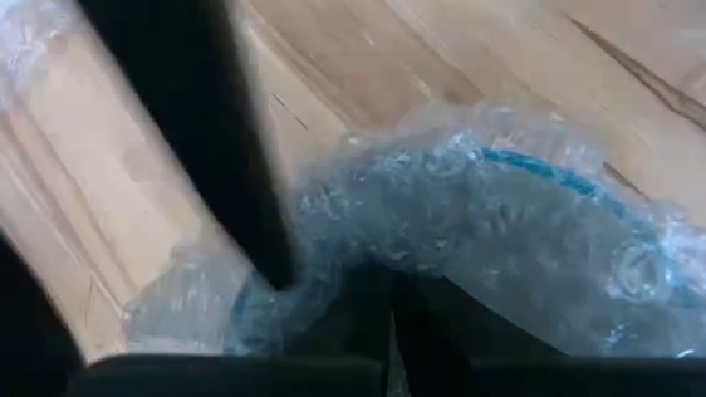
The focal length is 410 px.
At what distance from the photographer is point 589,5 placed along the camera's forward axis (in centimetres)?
17.8

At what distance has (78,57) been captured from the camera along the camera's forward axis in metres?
0.221

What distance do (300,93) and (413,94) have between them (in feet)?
0.179

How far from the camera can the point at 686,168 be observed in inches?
6.44

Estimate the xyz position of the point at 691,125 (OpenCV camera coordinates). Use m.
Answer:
(0.138, -0.030, 0.165)

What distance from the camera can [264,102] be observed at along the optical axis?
0.202m

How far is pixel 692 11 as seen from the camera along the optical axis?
17.1 cm

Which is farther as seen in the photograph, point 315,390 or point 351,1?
point 351,1

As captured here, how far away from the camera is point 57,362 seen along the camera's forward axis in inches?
8.03

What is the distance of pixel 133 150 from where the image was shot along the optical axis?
21.0cm

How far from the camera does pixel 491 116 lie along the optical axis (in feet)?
0.589

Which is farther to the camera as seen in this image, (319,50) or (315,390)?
(319,50)

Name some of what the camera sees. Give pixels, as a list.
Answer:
- bundled mug (514, 246)

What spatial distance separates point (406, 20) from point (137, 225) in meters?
0.167

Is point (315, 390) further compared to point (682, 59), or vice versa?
point (682, 59)

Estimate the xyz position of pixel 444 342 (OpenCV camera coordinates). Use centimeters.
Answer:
(1.5, 2.3, 6.6)

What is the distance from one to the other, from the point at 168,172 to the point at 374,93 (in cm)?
11.1

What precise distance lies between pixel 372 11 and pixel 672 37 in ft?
0.424
